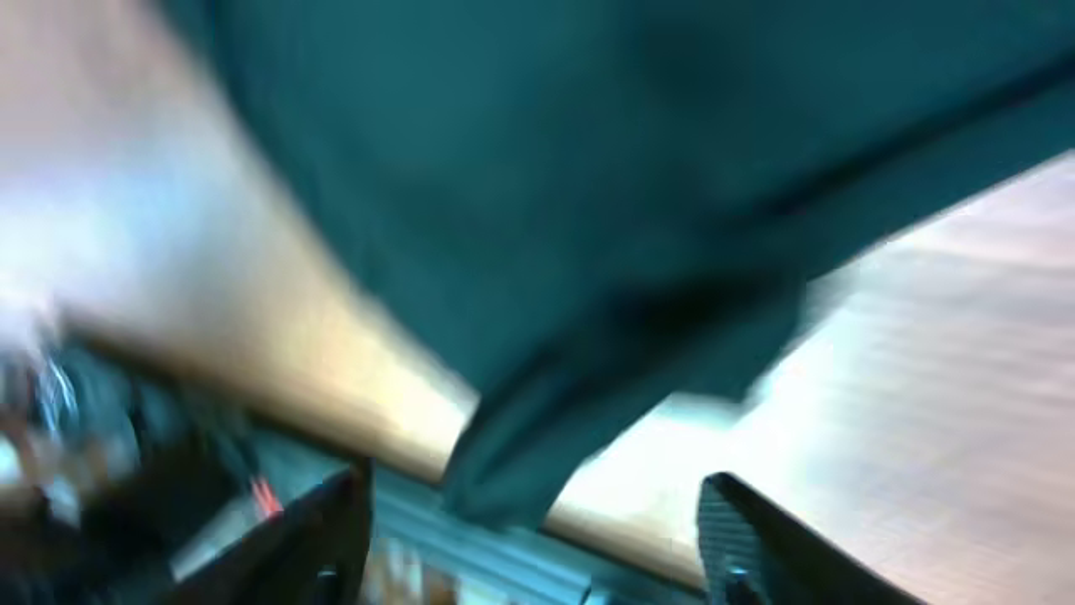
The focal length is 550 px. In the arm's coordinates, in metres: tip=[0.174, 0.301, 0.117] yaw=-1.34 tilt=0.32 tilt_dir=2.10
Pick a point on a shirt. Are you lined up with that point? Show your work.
Shirt: at (555, 252)
Where the gripper would land: (638, 232)
Gap right in the picture ≈ -0.032 m
Gap up in the picture ≈ -0.013 m
Picture right, in the arm's axes = (cos(yaw), sin(yaw)) = (cos(-1.34), sin(-1.34)) = (0.229, -0.973)
Picture up, in the arm's axes = (-sin(yaw), cos(yaw)) = (0.973, 0.229)
Move = gap right × picture right + gap up × picture up = -0.032 × (0.229, -0.973) + (-0.013) × (0.973, 0.229) = (-0.020, 0.028) m
Goal = tip + move = (0.174, 0.301) + (-0.020, 0.028) = (0.154, 0.329) m
Distance to move = √((-0.020)² + 0.028²) = 0.034 m
Lined up (within 0.02 m)? 0.034 ≥ 0.02, so no
